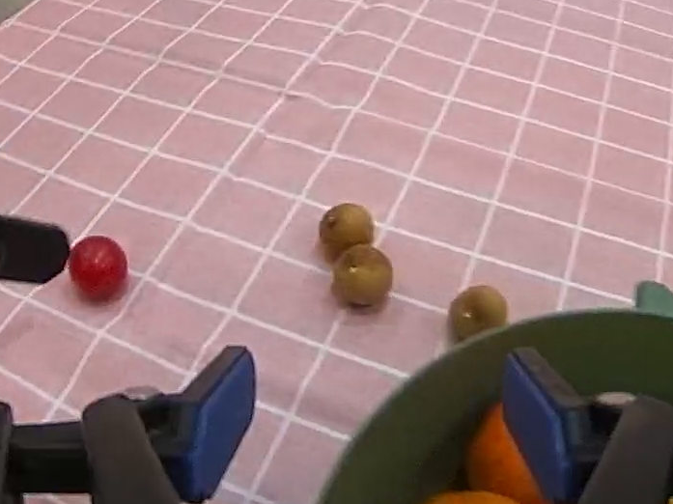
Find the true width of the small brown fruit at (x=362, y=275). about 1.0 inches
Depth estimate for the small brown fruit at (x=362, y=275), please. about 12.4 inches
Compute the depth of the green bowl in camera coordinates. about 9.2 inches
